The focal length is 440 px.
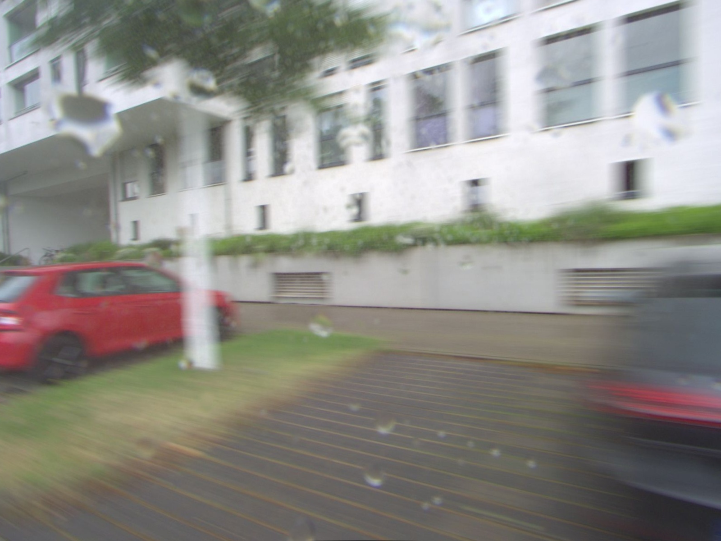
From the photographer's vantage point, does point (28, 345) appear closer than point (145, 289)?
Yes

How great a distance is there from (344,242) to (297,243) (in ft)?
5.48

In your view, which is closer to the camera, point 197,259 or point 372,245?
point 197,259

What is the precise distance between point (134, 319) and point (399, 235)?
606 cm

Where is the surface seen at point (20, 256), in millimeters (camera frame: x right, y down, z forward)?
(-19018, -746, 24886)

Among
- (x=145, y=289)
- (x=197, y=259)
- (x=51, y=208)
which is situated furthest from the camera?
(x=51, y=208)

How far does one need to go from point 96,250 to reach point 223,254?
7111 millimetres

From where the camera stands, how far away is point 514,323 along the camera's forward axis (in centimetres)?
810

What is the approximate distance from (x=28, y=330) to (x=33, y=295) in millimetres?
430

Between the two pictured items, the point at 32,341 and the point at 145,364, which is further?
the point at 145,364

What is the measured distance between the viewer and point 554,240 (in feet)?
28.3

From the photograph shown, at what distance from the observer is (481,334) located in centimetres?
716

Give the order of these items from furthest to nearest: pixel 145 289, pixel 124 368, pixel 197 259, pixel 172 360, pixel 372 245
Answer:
pixel 372 245 → pixel 145 289 → pixel 124 368 → pixel 172 360 → pixel 197 259

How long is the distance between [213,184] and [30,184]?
16112mm

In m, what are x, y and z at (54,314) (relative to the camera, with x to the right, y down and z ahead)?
(-3.81, 0.53, 5.51)

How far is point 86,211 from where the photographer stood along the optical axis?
30424mm

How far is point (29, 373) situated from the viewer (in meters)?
6.17

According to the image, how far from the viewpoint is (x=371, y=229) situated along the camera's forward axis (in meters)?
11.7

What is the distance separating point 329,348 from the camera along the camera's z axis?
6350 millimetres

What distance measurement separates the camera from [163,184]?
66.9ft

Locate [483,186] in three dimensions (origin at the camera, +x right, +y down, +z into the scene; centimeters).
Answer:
(349, -227, 1253)

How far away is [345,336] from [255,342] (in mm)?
1423

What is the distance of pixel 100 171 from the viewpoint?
22.5 m
